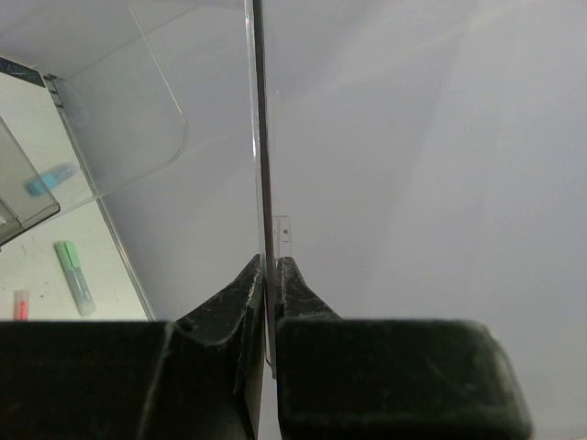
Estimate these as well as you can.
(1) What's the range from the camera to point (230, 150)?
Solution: Depth: 69.9 cm.
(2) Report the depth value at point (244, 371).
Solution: 6.1 cm or so.
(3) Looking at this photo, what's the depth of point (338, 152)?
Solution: About 66.8 cm.
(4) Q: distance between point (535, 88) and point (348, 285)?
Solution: That's roughly 47.3 cm.
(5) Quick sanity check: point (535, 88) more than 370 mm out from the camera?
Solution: Yes
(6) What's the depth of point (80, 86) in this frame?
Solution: 72.5 cm.
